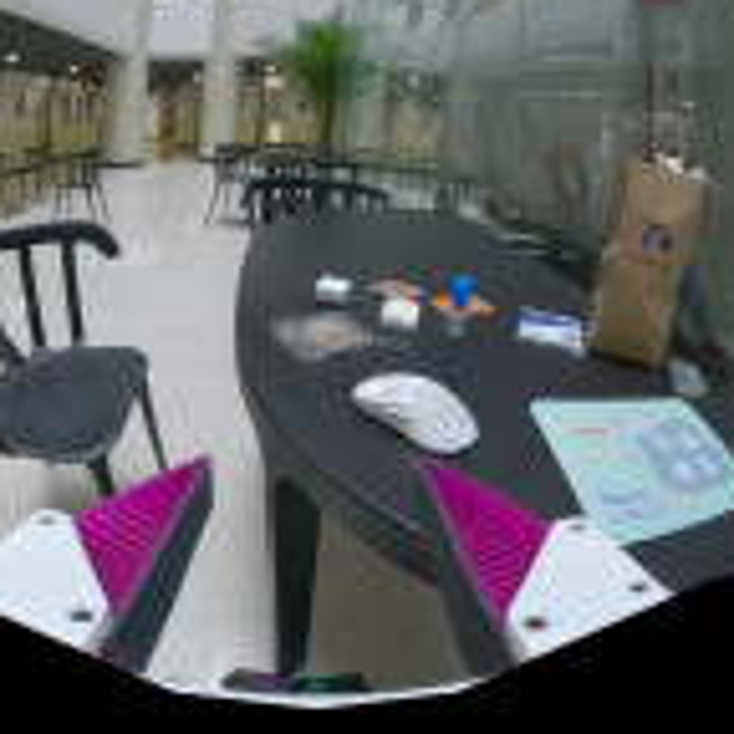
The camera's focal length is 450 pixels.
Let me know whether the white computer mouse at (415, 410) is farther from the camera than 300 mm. Yes.
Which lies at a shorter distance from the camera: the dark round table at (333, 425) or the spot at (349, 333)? The dark round table at (333, 425).
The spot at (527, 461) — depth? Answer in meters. 0.389 m.
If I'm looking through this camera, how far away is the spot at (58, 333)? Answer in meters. 2.022 m.
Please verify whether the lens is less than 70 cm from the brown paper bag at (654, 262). Yes.
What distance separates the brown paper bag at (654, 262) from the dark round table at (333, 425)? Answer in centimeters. 48.6 cm.
